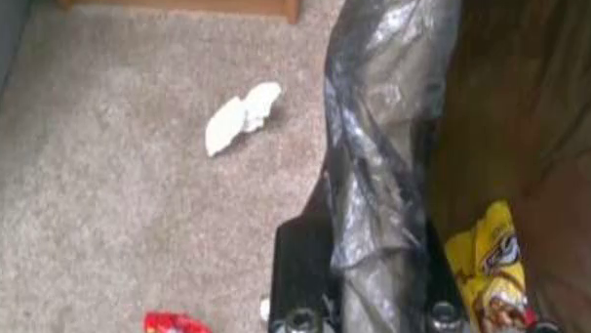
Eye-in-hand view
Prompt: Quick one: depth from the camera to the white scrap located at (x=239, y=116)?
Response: 647 mm.

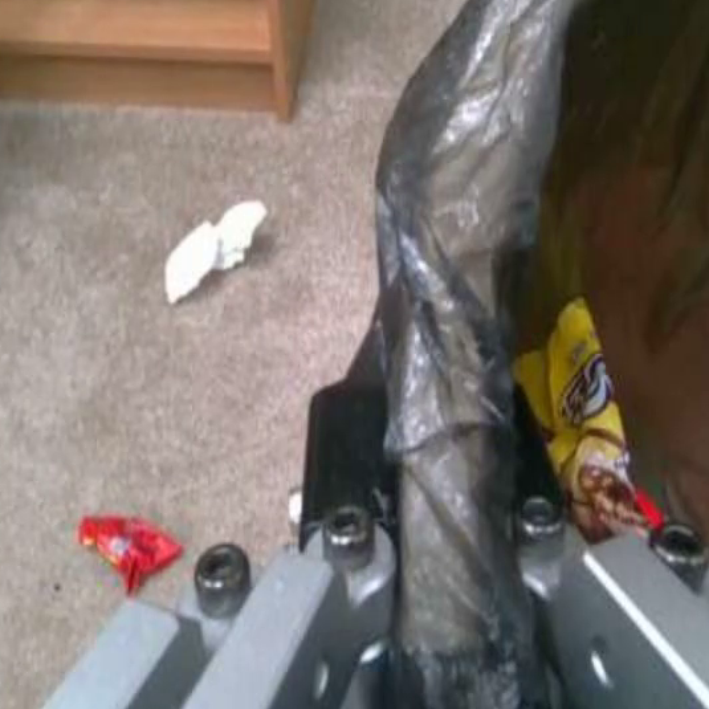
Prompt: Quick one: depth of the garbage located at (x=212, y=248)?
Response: 648 mm.

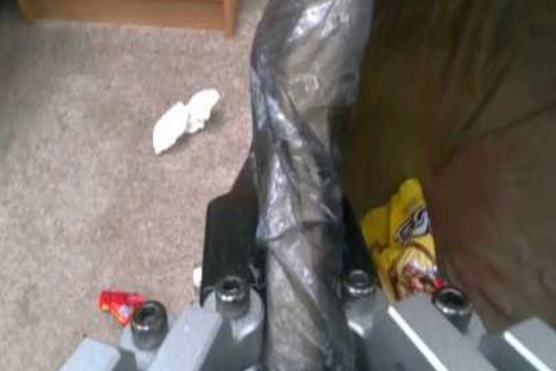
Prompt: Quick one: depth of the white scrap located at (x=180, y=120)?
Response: 663 mm.

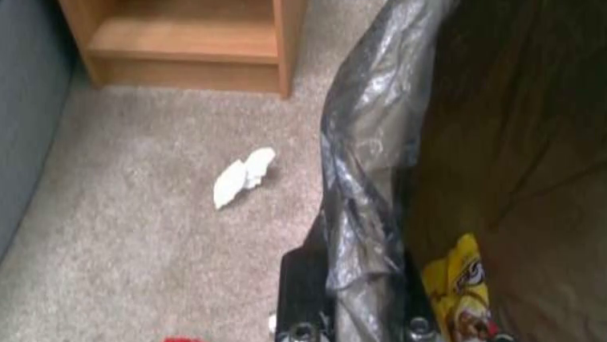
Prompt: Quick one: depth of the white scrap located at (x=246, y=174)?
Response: 654 mm.

